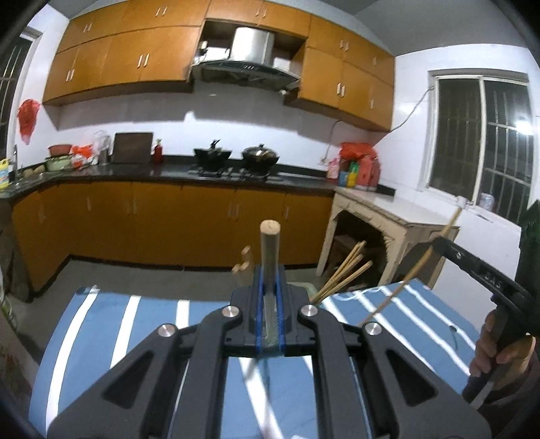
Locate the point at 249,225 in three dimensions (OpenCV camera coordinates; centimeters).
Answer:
(-14.8, 3.8, 157.4)

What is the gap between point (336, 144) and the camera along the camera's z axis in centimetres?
213.2

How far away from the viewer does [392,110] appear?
1.76 meters

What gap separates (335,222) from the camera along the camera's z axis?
163.8cm

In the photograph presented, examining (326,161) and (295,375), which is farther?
(326,161)

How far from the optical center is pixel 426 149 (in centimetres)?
146.2

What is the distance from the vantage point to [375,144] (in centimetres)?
209.7

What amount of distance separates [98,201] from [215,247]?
101.9 centimetres

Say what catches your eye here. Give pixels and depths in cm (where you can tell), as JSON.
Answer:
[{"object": "wooden chopstick", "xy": [269, 249], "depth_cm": 9.4}, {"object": "holder", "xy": [303, 287]}, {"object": "tabletop", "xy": [111, 324], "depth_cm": 32.3}]

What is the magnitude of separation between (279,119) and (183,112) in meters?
0.94

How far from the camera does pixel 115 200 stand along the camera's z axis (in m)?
1.21

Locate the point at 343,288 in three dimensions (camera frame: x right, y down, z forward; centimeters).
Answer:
(57.0, 53.0, 147.3)

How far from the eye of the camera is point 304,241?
1766 millimetres

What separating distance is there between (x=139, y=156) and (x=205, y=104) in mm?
782

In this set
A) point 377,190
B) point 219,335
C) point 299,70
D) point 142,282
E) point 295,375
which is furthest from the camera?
point 377,190

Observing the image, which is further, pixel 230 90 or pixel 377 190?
pixel 377 190

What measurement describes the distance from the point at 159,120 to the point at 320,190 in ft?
5.24

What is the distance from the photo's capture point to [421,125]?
4.743ft
